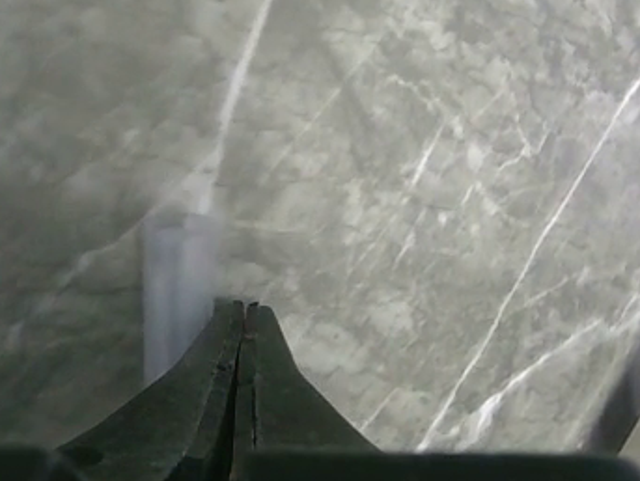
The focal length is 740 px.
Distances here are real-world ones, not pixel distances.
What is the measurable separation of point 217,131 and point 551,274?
158 mm

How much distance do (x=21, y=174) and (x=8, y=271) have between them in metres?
0.016

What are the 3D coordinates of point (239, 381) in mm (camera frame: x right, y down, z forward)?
(-11, 20, 102)

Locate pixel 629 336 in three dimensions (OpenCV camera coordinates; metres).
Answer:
(0.135, 0.042, 0.331)

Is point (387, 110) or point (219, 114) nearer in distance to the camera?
point (219, 114)

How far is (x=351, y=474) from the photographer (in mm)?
34

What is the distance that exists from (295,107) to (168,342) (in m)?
0.053

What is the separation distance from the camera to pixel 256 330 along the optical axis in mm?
123

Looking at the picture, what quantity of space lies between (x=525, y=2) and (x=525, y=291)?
94 mm

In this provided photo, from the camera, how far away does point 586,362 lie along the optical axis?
0.997 ft

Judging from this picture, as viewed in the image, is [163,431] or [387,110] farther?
[387,110]

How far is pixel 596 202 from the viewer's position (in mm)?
264

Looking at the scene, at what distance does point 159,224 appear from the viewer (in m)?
0.131

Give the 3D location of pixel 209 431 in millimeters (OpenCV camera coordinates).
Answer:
(-13, 22, 83)

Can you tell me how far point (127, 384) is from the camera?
0.136 metres

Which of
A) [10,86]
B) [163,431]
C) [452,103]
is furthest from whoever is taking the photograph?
[452,103]

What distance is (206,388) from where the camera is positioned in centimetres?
9.7

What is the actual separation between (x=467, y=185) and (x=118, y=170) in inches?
4.26

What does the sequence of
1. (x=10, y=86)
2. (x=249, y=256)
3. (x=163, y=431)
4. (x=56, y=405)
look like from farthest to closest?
(x=249, y=256)
(x=56, y=405)
(x=10, y=86)
(x=163, y=431)

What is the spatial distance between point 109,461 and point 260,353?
4.3 centimetres

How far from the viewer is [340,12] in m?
0.148

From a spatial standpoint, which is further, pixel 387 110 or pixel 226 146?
pixel 387 110

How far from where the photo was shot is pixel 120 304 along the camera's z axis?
130 millimetres
